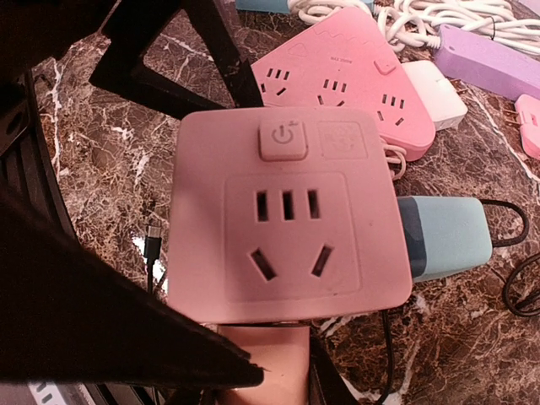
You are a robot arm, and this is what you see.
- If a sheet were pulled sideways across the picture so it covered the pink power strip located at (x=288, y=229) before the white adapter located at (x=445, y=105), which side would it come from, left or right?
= left
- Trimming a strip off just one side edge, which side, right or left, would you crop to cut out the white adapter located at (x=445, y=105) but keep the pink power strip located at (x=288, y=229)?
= right
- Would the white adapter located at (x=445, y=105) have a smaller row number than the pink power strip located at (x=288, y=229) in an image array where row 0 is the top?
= yes
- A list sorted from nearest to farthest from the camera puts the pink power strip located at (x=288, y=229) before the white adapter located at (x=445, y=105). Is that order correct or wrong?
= correct
